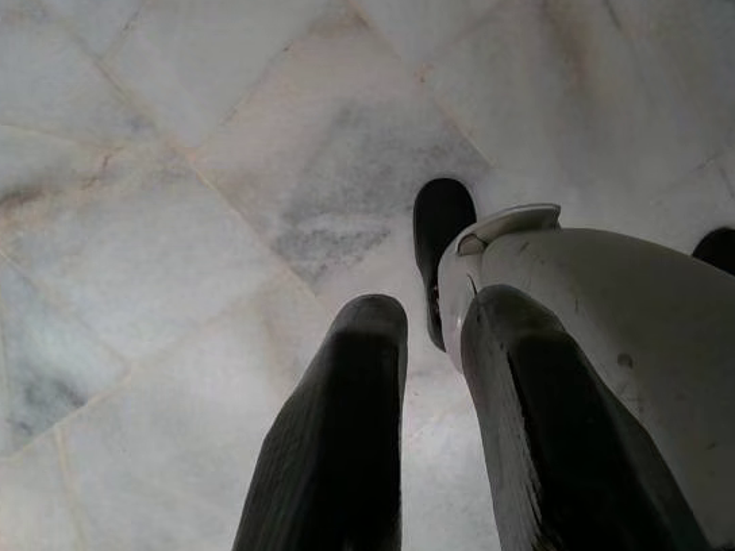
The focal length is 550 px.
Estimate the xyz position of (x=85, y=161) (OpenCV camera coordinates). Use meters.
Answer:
(-0.325, -0.132, 0.649)

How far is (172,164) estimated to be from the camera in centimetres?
64.0

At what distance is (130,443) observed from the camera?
2.302 feet

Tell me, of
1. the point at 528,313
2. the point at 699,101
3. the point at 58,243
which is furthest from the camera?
the point at 58,243

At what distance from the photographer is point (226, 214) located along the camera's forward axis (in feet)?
2.112

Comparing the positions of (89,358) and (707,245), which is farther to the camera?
(89,358)

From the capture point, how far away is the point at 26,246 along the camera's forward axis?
672mm

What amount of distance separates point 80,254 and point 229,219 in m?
0.187

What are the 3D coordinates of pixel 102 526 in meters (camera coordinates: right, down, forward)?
(-0.343, 0.325, 0.724)

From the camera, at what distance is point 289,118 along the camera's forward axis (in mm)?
620

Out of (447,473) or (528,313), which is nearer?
(528,313)

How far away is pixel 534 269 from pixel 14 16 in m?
0.687

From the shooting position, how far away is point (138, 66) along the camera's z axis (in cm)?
62.7

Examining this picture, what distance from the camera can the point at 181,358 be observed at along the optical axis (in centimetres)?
67.8

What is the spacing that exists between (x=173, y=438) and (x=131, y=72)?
439 mm

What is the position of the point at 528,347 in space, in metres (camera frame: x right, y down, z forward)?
(0.021, 0.010, 0.072)

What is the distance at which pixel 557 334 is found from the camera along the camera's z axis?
76mm

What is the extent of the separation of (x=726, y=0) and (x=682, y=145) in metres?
0.157

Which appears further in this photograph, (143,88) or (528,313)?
(143,88)

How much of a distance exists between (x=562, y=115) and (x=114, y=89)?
0.506m

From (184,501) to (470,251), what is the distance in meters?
0.570

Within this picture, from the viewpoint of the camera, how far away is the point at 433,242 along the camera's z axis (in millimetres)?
607

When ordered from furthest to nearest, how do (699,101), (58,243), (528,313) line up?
1. (58,243)
2. (699,101)
3. (528,313)
